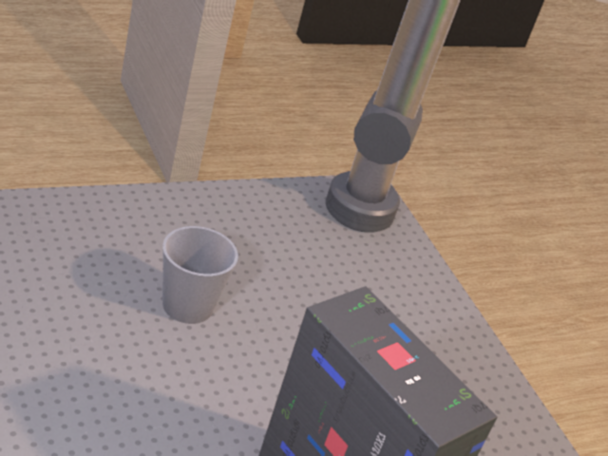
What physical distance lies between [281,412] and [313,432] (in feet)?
0.143

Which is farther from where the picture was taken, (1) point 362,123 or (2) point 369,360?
(1) point 362,123

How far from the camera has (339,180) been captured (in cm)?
137.1

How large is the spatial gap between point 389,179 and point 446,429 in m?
0.562

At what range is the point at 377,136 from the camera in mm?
1275

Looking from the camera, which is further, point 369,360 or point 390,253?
point 390,253

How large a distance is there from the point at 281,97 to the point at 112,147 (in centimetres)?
61.7

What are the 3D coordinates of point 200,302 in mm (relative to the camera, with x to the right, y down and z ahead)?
(-110, 79, 1124)

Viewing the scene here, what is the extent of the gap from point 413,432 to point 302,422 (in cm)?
14.4

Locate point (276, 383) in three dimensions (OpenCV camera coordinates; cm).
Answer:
(-2.8, 16.3, 111.0)

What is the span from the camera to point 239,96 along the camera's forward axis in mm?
3099

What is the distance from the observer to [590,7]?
428.4 centimetres

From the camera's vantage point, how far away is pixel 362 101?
3.248 m

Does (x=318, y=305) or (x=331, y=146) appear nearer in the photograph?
(x=318, y=305)

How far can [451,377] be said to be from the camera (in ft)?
2.823

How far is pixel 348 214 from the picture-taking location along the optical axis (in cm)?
133.9

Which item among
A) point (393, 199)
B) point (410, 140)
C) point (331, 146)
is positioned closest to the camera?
point (410, 140)

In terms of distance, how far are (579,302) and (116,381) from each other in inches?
73.77

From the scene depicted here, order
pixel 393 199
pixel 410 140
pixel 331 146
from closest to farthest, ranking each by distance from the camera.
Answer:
pixel 410 140, pixel 393 199, pixel 331 146

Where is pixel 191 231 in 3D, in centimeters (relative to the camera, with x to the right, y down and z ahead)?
(-12.2, 0.4, 114.9)

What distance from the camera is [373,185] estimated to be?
1.329 metres

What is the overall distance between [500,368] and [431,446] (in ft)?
1.405

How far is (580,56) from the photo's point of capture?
12.753ft
